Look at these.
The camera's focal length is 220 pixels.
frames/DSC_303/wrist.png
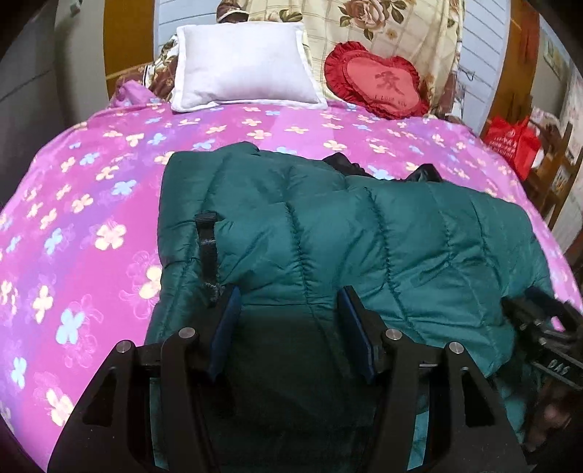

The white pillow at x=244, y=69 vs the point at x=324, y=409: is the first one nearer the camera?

No.

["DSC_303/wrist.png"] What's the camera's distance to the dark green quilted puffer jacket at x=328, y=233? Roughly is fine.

Roughly 11 cm from the viewpoint.

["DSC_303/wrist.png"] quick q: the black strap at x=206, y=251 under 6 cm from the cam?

No.

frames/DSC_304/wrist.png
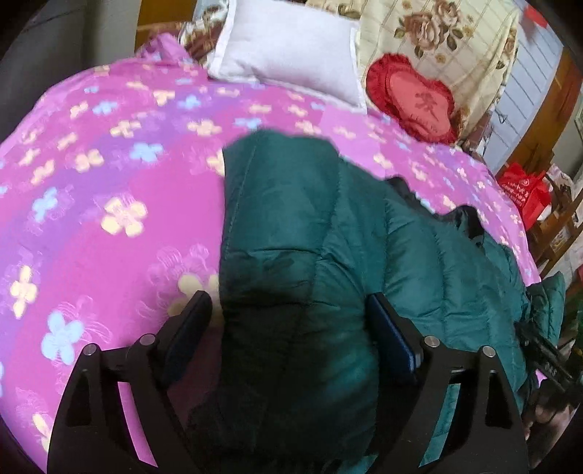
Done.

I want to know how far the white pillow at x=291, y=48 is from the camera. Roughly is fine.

It's 39 cm away.

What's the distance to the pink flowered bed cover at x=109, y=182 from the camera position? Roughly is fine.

Estimated at 15 cm.

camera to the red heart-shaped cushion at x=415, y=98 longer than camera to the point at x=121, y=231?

Yes.

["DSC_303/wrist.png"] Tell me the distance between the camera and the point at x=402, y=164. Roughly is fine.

Approximately 33 cm.

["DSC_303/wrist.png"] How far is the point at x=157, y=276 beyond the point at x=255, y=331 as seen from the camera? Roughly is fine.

Depth difference is 5 cm.

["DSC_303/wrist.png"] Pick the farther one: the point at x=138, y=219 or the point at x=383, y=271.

The point at x=138, y=219, it's more distant.

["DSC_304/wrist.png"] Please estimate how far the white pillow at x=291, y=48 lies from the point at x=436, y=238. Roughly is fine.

Best guess: 52 cm.

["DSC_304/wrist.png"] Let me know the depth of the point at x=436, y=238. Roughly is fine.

14 cm or so.

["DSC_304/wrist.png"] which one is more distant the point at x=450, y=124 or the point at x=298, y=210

The point at x=450, y=124 sits farther back.

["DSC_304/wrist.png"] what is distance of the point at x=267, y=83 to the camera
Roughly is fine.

It's roughly 41 cm from the lens.

